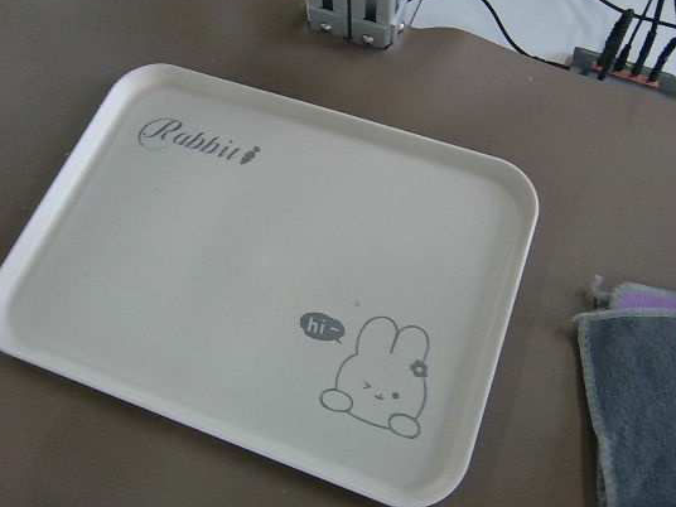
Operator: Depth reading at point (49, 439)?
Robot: 343 mm.
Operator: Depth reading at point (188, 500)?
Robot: 327 mm.
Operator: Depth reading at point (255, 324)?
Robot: 360 mm.
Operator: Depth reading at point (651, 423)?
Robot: 320 mm.
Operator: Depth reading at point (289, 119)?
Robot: 410 mm.
